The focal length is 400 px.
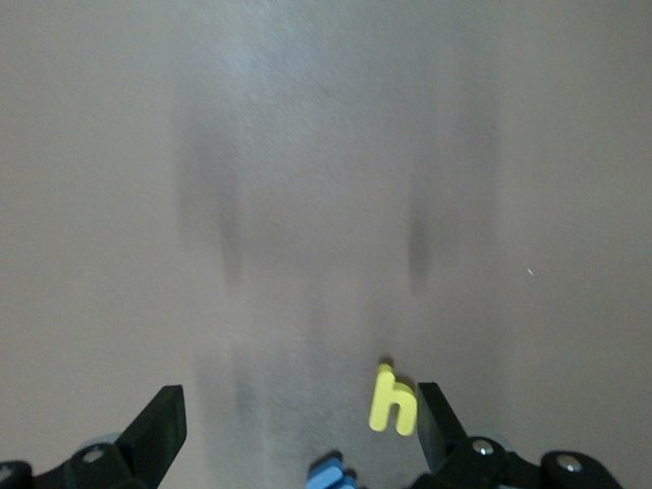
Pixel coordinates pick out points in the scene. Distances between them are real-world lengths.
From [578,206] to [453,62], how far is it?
9.4cm

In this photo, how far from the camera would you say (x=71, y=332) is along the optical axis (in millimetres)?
210

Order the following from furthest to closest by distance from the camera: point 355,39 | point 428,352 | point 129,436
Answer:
point 428,352, point 355,39, point 129,436

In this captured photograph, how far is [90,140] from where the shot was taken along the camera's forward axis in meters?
0.196

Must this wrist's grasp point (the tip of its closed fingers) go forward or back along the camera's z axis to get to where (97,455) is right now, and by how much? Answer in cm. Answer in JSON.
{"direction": "back", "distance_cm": 6.2}

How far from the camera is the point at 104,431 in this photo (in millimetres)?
218

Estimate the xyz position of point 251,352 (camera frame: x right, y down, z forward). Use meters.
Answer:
(-0.041, 0.057, 0.210)

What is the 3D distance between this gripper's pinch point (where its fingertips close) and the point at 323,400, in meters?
0.055

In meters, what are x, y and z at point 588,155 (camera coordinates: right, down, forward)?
(0.128, -0.045, 0.192)

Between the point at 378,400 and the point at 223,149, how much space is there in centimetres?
15.0

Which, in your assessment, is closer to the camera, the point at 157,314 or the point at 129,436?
the point at 129,436

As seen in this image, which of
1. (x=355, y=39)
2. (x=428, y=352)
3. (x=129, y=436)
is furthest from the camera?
(x=428, y=352)

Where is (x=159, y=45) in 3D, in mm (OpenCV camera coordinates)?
(-81, -97, 189)

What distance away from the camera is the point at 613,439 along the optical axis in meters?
0.212

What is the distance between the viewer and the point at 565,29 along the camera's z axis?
18.4 cm

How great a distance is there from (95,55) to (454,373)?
0.795 feet

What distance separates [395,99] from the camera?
19.0 centimetres

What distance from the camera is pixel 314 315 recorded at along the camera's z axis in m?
0.206

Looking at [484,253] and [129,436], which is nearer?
[129,436]

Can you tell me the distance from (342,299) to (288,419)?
0.074 meters

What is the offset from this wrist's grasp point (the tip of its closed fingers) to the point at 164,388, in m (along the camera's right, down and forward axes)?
(-0.049, -0.008, -0.022)

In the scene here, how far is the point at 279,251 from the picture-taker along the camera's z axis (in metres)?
0.202

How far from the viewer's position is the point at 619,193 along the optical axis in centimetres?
19.4

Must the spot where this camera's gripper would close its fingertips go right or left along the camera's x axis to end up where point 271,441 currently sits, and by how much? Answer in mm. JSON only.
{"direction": "left", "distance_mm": 21}

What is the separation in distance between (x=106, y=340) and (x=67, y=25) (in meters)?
0.159

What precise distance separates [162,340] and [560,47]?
24.7 cm

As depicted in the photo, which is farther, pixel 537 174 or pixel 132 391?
pixel 132 391
